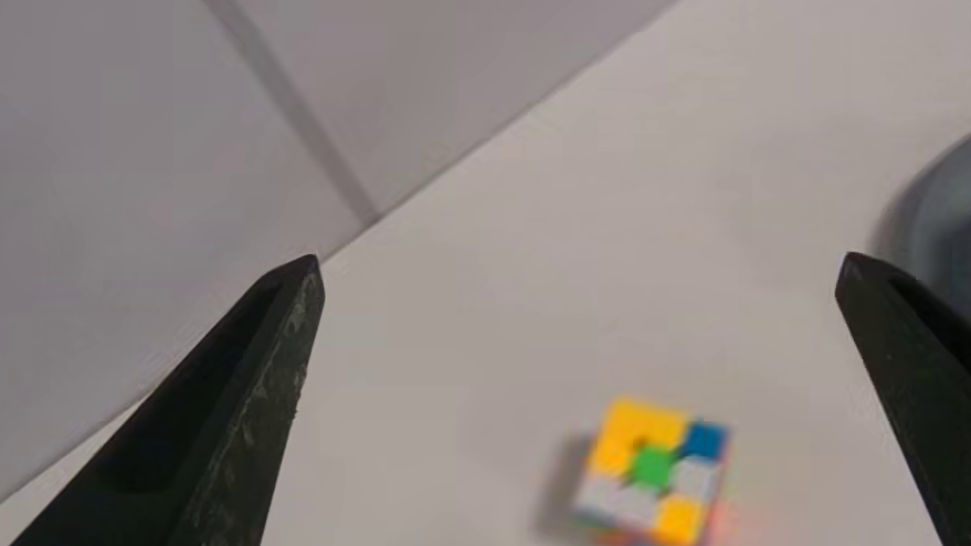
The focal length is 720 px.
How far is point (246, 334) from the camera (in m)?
0.098
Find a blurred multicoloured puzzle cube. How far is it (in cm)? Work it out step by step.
Location: (654, 481)
Endpoints: (586, 457), (716, 501)
Span in pixels = √((716 − 586)² + (501 − 457)²) = 137 px
Actual span ≈ 5.9 cm
Depth = focal length × actual span / span in pixels = 720 × 5.9 / 137 = 31.0 cm
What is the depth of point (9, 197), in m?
0.364
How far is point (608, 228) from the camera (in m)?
0.460
